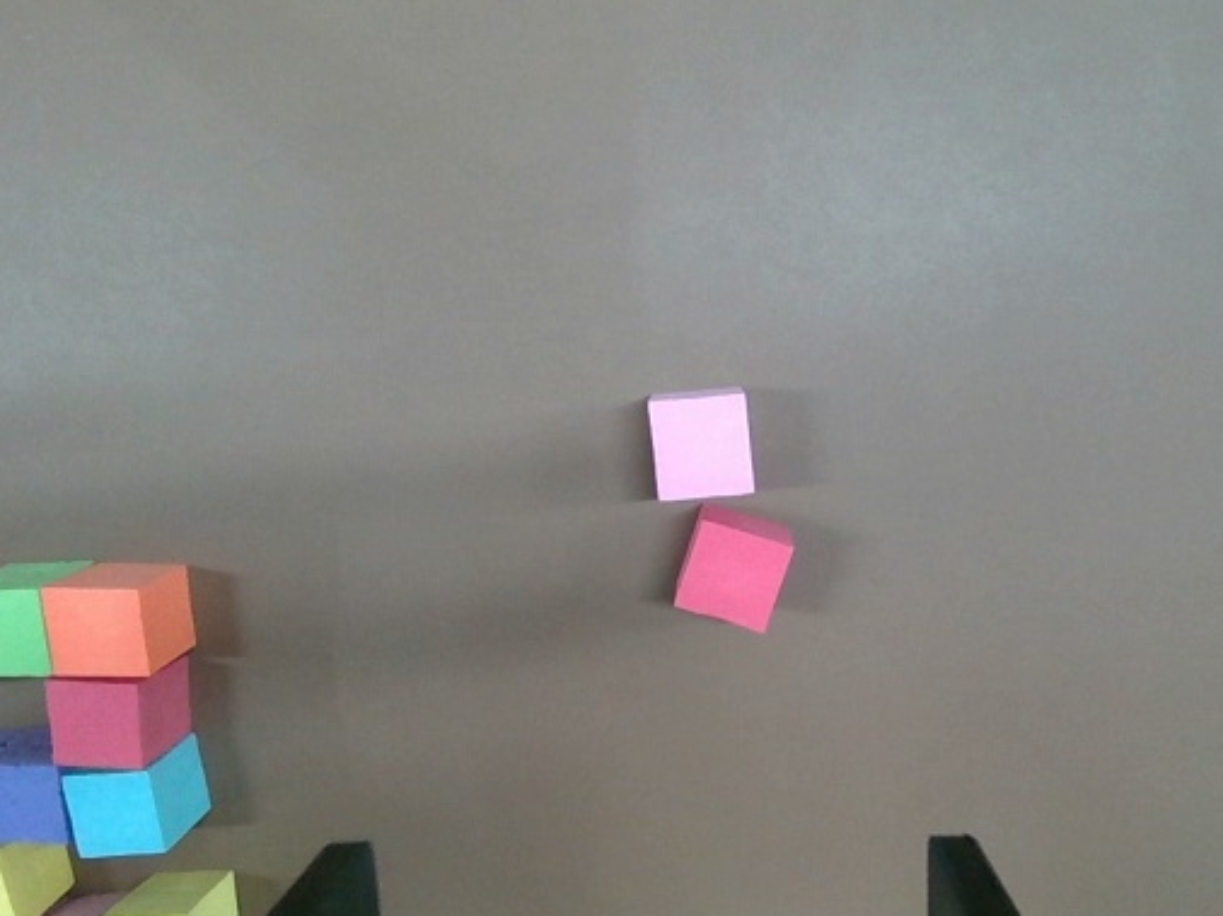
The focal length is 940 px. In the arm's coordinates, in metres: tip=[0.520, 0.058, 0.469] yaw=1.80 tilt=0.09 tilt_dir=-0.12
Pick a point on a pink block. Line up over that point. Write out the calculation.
Pink block: pixel (704, 443)
Where the gripper would land: (712, 477)
Gap right in the picture ≈ -0.004 m
Gap up in the picture ≈ 0.021 m
Picture right, in the arm's axes = (cos(yaw), sin(yaw)) = (cos(1.80), sin(1.80)) = (-0.227, 0.974)
Picture up, in the arm's axes = (-sin(yaw), cos(yaw)) = (-0.974, -0.227)
Move = gap right × picture right + gap up × picture up = -0.004 × (-0.227, 0.974) + 0.021 × (-0.974, -0.227) = (-0.020, -0.009) m
Goal = tip + move = (0.520, 0.058) + (-0.020, -0.009) = (0.500, 0.049) m
Distance to move = √((-0.020)² + (-0.009)²) = 0.022 m
Already lined up (within 0.02 m)? 0.022 ≥ 0.02, so no
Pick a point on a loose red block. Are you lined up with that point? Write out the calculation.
Loose red block: pixel (733, 569)
Where the gripper would land: (712, 477)
Gap right in the picture ≈ 0.012 m
Gap up in the picture ≈ -0.059 m
Picture right, in the arm's axes = (cos(yaw), sin(yaw)) = (cos(1.80), sin(1.80)) = (-0.227, 0.974)
Picture up, in the arm's axes = (-sin(yaw), cos(yaw)) = (-0.974, -0.227)
Move = gap right × picture right + gap up × picture up = 0.012 × (-0.227, 0.974) + (-0.059) × (-0.974, -0.227) = (0.055, 0.025) m
Goal = tip + move = (0.520, 0.058) + (0.055, 0.025) = (0.575, 0.083) m
Distance to move = √(0.055² + 0.025²) = 0.060 m
Lined up (within 0.02 m)? 0.060 ≥ 0.02, so no
